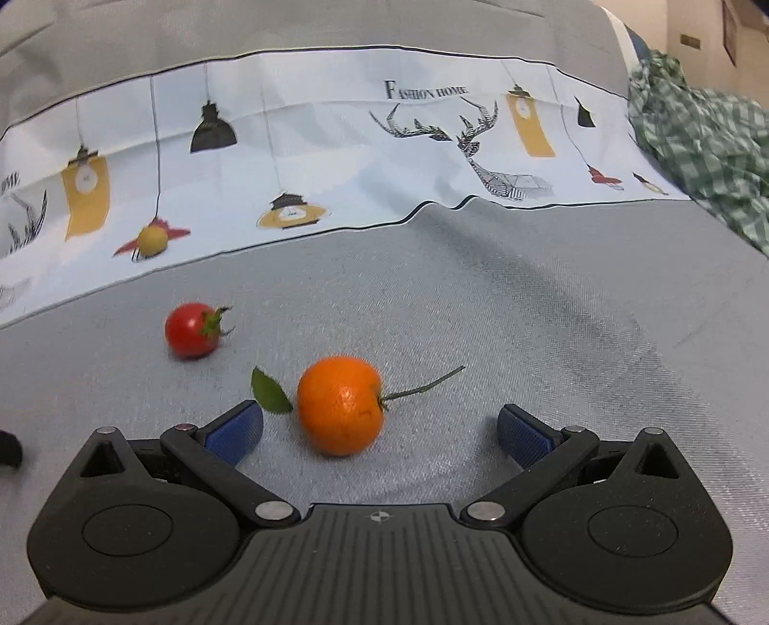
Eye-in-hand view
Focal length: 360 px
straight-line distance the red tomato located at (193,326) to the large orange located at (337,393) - 3.6 in
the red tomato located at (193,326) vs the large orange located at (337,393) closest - the large orange
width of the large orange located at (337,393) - 1.2 in
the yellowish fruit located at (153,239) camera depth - 10.0 in
